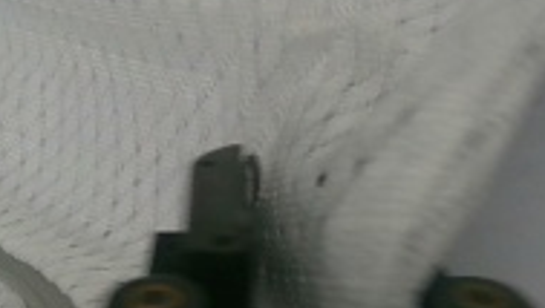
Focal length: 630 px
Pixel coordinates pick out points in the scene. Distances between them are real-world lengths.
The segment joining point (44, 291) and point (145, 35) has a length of 7.1 cm.
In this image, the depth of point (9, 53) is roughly 18.1 cm.
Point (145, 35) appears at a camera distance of 16.5 cm.
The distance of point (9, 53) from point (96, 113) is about 4.1 cm.
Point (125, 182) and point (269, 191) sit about 5.4 cm from each other.
